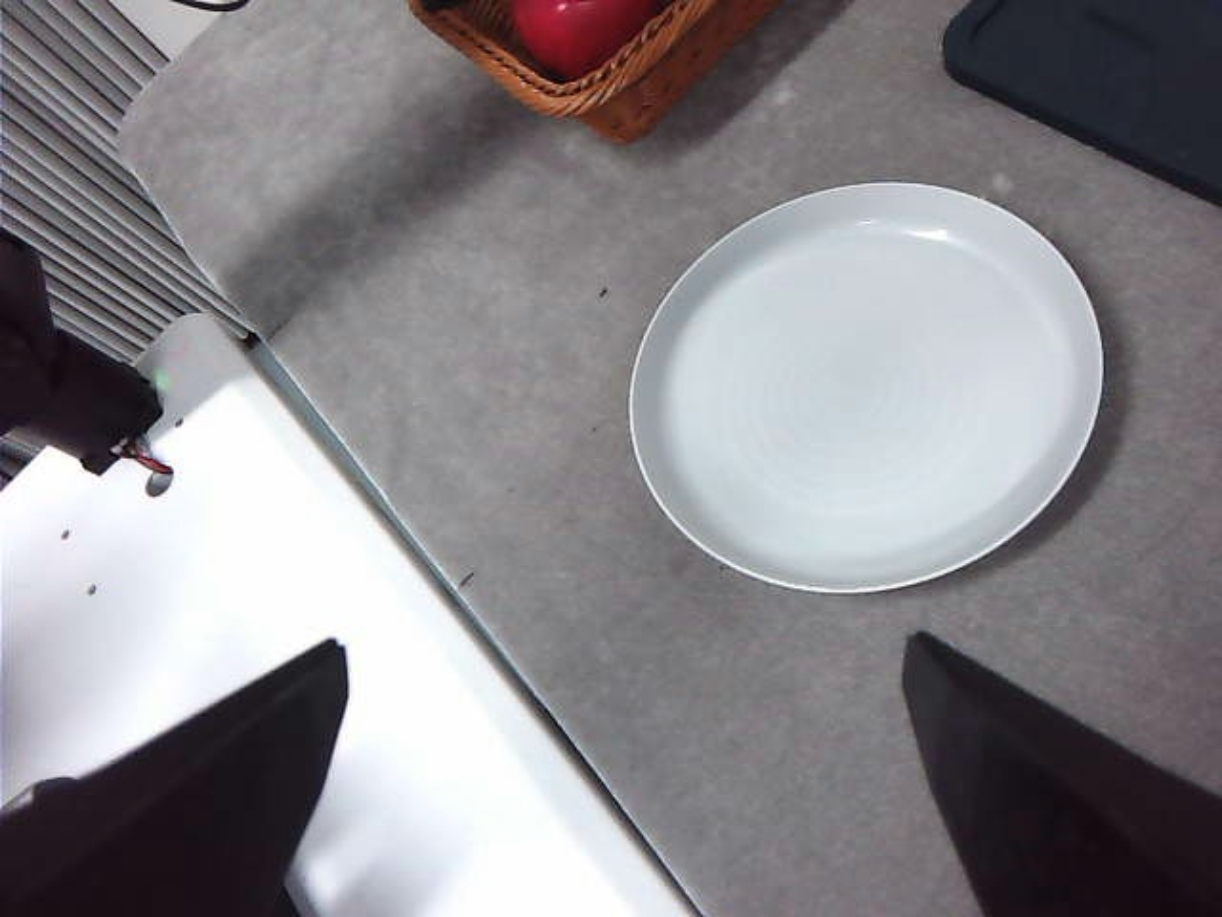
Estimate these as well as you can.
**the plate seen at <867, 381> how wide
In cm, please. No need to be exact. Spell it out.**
eighteen centimetres

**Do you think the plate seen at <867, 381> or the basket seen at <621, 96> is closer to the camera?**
the plate

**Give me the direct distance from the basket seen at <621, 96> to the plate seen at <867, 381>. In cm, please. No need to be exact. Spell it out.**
nineteen centimetres

